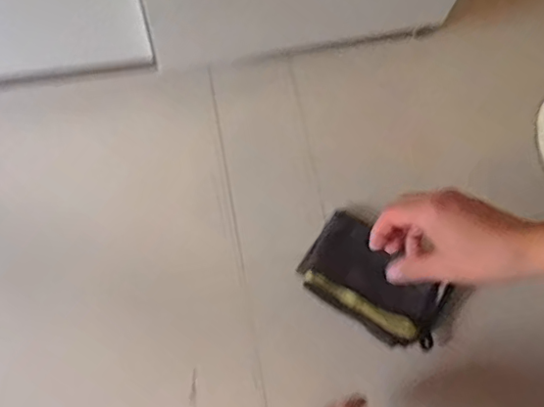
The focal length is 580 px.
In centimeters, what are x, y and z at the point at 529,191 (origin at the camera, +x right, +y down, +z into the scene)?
(31.5, -1.5, 70.7)

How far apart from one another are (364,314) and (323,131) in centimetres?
23.2

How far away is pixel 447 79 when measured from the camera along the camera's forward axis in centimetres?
72.5

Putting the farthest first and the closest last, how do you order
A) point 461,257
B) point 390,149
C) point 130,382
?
point 390,149
point 130,382
point 461,257

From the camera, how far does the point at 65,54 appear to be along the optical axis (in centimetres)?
62.4

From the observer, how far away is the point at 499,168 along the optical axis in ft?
2.348

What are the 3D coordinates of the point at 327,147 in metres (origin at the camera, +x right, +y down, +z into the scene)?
(0.068, -0.069, 0.709)

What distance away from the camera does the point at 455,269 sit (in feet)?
1.520

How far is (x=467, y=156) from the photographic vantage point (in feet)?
2.360

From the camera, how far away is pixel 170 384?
0.604 meters

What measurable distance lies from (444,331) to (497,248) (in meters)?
0.209

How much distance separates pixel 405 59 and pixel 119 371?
1.626 ft

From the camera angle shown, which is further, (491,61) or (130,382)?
(491,61)

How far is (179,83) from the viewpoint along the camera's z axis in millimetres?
669

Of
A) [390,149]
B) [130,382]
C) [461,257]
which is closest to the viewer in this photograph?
[461,257]

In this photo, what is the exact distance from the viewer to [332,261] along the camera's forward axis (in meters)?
0.617

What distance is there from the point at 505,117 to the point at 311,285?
1.102ft

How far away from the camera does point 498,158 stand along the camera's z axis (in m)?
0.719

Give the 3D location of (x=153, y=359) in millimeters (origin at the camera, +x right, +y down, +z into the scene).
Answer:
(-124, 164, 608)

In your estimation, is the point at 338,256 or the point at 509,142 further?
the point at 509,142

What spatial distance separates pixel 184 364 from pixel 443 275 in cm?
29.4

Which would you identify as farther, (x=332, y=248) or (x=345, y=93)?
(x=345, y=93)

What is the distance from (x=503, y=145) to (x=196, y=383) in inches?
18.24
